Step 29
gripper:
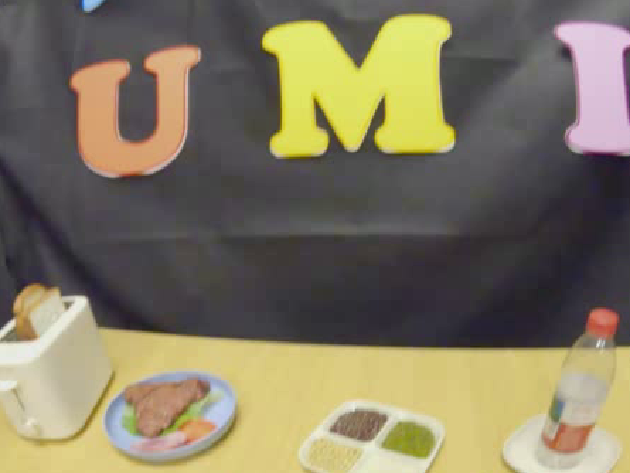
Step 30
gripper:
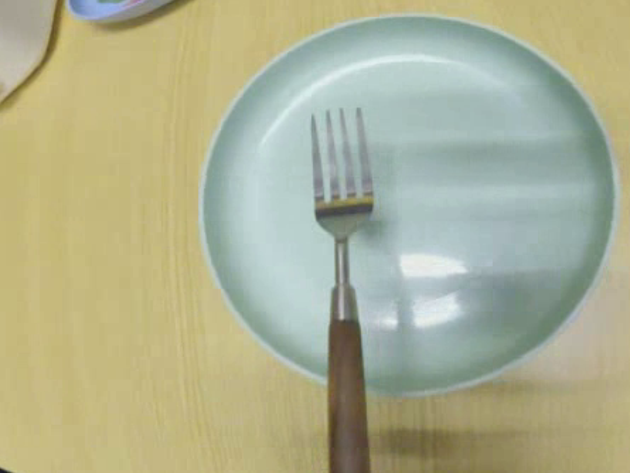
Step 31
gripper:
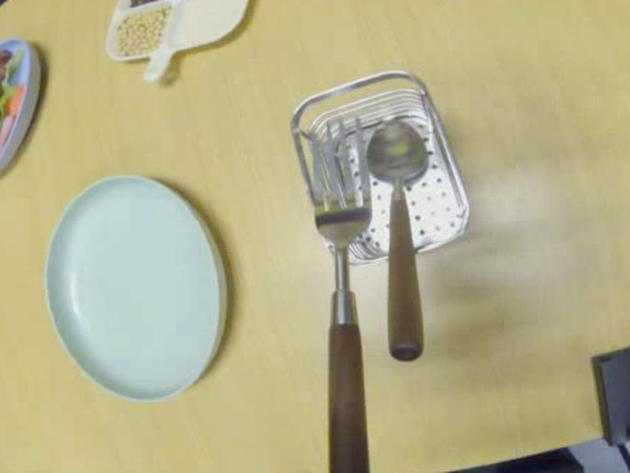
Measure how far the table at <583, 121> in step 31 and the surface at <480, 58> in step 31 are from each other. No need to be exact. Roughly 9 cm.
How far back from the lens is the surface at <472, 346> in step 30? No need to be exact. It's 20 cm away.
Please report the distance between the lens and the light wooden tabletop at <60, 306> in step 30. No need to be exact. 31 cm.
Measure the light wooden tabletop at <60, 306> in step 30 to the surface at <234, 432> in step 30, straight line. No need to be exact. Roughly 18 cm.
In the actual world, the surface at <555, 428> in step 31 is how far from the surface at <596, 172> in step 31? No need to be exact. Roughly 22 cm.
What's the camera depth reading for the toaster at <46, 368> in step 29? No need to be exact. Approximately 50 cm.
